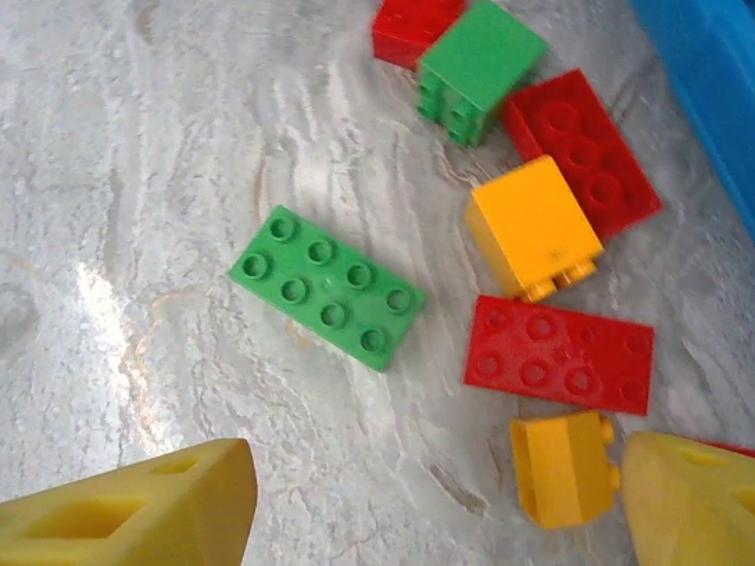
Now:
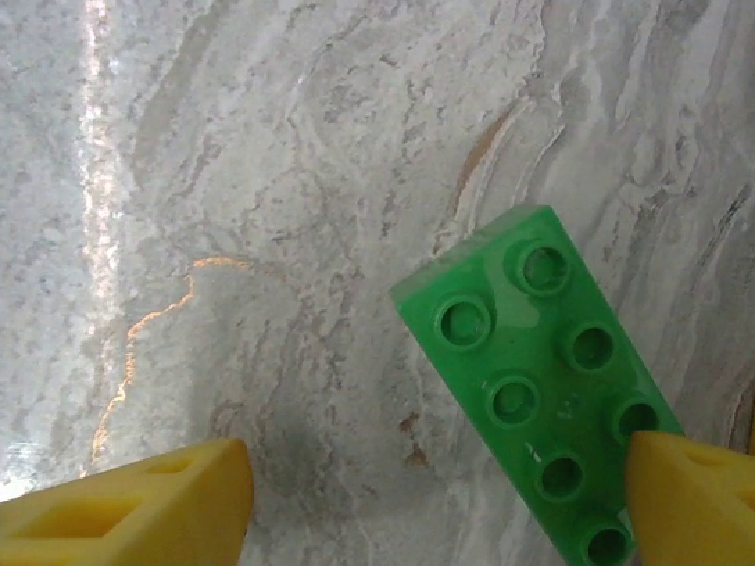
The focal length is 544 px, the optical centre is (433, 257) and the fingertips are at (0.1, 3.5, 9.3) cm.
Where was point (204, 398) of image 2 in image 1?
[184, 365]
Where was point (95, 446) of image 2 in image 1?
[142, 414]
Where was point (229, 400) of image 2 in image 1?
[196, 360]
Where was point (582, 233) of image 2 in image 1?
[326, 197]
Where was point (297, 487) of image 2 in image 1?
[250, 387]
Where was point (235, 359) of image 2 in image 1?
[190, 339]
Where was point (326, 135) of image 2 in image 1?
[185, 220]
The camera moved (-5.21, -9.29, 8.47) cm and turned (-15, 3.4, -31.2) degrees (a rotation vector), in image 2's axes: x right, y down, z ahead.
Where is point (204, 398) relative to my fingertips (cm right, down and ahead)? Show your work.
Same point in image 1: (184, 365)
Lens distortion: small
Without the rotation = (184, 365) rotated by (15, -3.4, 31.2) degrees = (159, 69)
Parallax in y = 69 - 398 = -329 px
Pixels from centre = 69 - 257 = -188 px
Depth = (focal length * move down - pixels from centre * move ahead) / parallax = (544 * (-9.29) - (-188) * 8.47) / (-329) = (-5053.76 - (-1592.36)) / (-329) = -3461.4 / (-329) = 10.5 cm
Right of the camera = (x - centre x) * depth / focal length = (204 - 433) * 10.5 / 544 = -4.4 cm
Down from the camera = (y - centre y) * depth / focal length = (398 - 257) * 10.5 / 544 = 2.7 cm
Offset = (right, down, depth) - fingertips = (-4.4, 2.7, 10.5) - (0.1, 3.5, 9.3) = (-4.5, -0.8, 1.2) cm
Between the fingers? maybe
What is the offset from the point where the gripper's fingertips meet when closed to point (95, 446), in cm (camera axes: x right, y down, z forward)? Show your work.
Same point in image 1: (142, 414)
Lens distortion: small
Without the rotation = (142, 414) rotated by (15, -3.4, 31.2) degrees = (98, 91)
Parallax in y = 91 - 446 = -355 px
Pixels from centre = 91 - 257 = -166 px
Depth = (focal length * move down - pixels from centre * move ahead) / parallax = (544 * (-9.29) - (-166) * 8.47) / (-355) = (-5053.76 - (-1406.02)) / (-355) = -3647.74 / (-355) = 10.3 cm
Right of the camera = (x - centre x) * depth / focal length = (95 - 433) * 10.3 / 544 = -6.4 cm
Down from the camera = (y - centre y) * depth / focal length = (446 - 257) * 10.3 / 544 = 3.6 cm
Offset = (right, down, depth) - fingertips = (-6.4, 3.6, 10.3) - (0.1, 3.5, 9.3) = (-6.5, 0.1, 1.0) cm
Between the fingers? no
